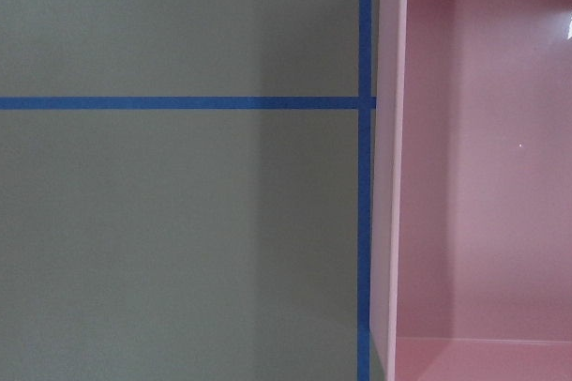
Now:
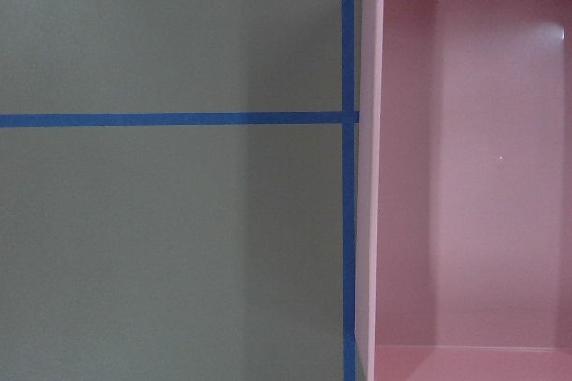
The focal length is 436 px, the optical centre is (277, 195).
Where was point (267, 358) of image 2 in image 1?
[279, 348]
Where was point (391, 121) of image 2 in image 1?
[409, 108]
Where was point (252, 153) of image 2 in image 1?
[266, 139]
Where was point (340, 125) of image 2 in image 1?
[356, 111]
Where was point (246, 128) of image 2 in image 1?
[259, 113]
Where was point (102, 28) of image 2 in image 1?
[113, 9]
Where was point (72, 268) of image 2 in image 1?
[80, 255]
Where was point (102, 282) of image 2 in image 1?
[111, 270]
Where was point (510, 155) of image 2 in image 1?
[530, 144]
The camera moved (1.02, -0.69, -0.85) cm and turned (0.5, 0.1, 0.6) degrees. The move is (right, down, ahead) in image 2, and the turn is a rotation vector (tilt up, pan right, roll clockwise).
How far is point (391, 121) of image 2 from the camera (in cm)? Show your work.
Match in image 1: (409, 108)
Lens distortion: small
With the camera's turn undone = (409, 108) rotated by (-0.5, -0.1, -0.6) degrees = (407, 111)
Shift in x = 407 - 391 = 16 px
Pixels from centre = 407 - 277 = 130 px
Depth = (focal length * move right - pixels from centre * move ahead) / shift = (436 * 1.02 - 130 * (-0.85)) / 16 = (444.72 - (-110.5)) / 16 = 555.22 / 16 = 34.7 cm
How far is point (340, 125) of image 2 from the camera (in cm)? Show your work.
Match in image 1: (356, 111)
Lens distortion: small
With the camera's turn undone = (356, 111) rotated by (-0.5, -0.1, -0.6) degrees = (354, 114)
Shift in x = 354 - 340 = 14 px
Pixels from centre = 354 - 277 = 77 px
Depth = (focal length * move right - pixels from centre * move ahead) / shift = (436 * 1.02 - 77 * (-0.85)) / 14 = (444.72 - (-65.45)) / 14 = 510.17 / 14 = 36.4 cm
